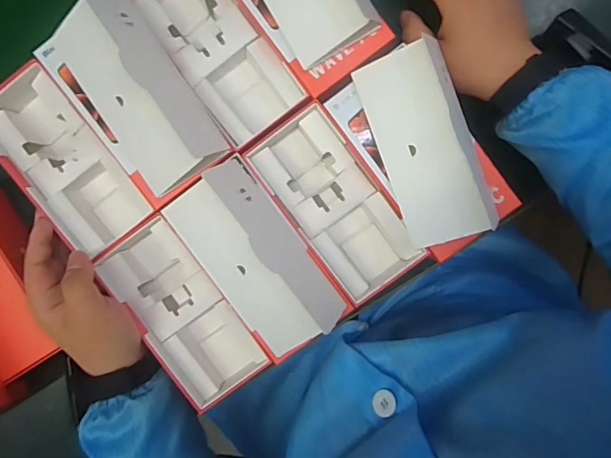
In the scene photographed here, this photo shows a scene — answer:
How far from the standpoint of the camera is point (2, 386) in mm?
402

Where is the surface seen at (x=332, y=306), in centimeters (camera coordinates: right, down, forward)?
(2.3, 6.8, 37.7)

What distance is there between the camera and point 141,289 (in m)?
0.432

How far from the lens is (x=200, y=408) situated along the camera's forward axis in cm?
41.3

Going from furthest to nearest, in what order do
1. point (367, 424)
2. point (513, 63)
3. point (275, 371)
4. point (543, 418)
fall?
point (275, 371)
point (513, 63)
point (367, 424)
point (543, 418)

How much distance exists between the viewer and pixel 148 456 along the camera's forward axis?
0.379m

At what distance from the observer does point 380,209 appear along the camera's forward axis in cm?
43.9

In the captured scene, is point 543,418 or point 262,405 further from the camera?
point 262,405

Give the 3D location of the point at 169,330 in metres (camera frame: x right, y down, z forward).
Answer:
(-0.132, 0.098, 0.420)

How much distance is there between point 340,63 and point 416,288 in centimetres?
25.7

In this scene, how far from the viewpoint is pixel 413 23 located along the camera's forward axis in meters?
0.414

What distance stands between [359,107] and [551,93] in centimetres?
16.0

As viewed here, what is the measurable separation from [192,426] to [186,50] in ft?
1.166

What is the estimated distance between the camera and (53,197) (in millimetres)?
418

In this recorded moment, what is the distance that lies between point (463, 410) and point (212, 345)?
263 millimetres

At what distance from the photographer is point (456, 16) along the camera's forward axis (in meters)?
0.380

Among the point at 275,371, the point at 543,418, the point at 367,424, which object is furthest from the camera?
the point at 275,371

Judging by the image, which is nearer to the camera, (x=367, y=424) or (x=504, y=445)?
(x=504, y=445)

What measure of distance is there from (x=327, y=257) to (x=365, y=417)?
0.465 ft

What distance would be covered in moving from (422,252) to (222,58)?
260 mm

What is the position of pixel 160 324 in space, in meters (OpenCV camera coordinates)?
(-0.141, 0.093, 0.421)

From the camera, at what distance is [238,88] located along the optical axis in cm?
43.6

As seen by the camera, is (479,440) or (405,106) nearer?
(479,440)
